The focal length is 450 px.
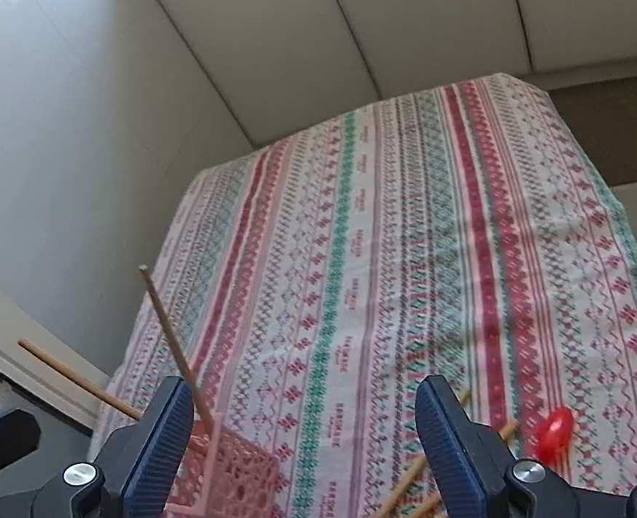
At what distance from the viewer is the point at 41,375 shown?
0.44 m

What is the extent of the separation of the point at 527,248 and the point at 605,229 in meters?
0.08

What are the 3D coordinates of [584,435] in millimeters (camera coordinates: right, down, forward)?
(199, 130, 272)

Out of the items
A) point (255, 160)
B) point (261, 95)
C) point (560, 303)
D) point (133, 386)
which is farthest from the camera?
point (261, 95)

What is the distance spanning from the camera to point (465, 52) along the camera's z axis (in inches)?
37.66

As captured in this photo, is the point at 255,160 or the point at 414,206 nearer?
the point at 414,206

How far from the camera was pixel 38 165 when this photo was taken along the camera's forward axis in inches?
23.87

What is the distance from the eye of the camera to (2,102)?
544 mm

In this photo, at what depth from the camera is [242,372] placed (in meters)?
0.45

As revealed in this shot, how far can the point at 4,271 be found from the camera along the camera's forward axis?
1.730 ft

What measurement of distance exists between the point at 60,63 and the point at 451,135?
677 millimetres

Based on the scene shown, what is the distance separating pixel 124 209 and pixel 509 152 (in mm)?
657

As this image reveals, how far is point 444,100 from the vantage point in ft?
1.99

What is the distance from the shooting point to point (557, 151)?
45.8 cm

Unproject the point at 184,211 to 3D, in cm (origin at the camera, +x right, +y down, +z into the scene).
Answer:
(-22.1, -7.8, 71.4)

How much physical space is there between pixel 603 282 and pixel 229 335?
0.39m

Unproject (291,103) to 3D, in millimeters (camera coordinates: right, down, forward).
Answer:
(-71, -418, 1151)

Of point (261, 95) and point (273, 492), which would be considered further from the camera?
point (261, 95)

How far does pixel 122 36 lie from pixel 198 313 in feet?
2.22

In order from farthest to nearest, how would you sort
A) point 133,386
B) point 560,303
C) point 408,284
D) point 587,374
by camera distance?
point 133,386, point 408,284, point 560,303, point 587,374

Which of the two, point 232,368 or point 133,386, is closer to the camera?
point 232,368

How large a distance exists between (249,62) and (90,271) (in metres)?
0.68

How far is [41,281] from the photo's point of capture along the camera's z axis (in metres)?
0.59
